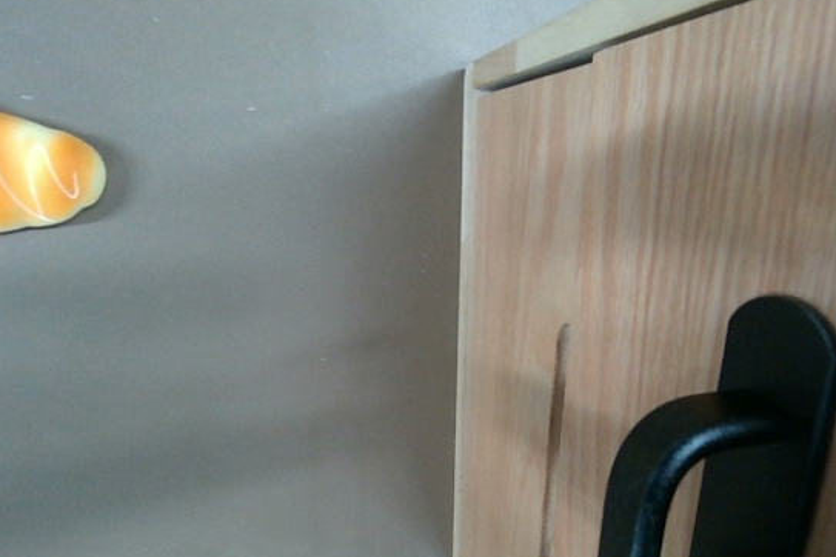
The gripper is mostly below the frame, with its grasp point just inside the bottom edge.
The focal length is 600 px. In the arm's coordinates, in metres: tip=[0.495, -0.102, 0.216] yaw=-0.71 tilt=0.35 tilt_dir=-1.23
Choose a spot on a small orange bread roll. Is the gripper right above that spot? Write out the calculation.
Small orange bread roll: at (46, 173)
Going straight down, the gripper lands at: (355, 332)
Gap right in the image ~ -0.130 m
Gap up in the image ~ 0.095 m
Image right, in the arm's axes = (cos(yaw), sin(yaw)) = (cos(-0.71), sin(-0.71)) = (0.758, -0.652)
Image up, in the arm's axes = (-sin(yaw), cos(yaw)) = (0.652, 0.758)
Move = gap right * image right + gap up * image up = -0.130 * (0.758, -0.652) + 0.095 * (0.652, 0.758) = (-0.037, 0.157) m
New position = tip + move = (0.495, -0.102) + (-0.037, 0.157) = (0.458, 0.055) m
Distance to move = sqrt((-0.037)**2 + 0.157**2) = 0.161 m
Lined up (within 0.02 m)? 0.161 >= 0.02, so no
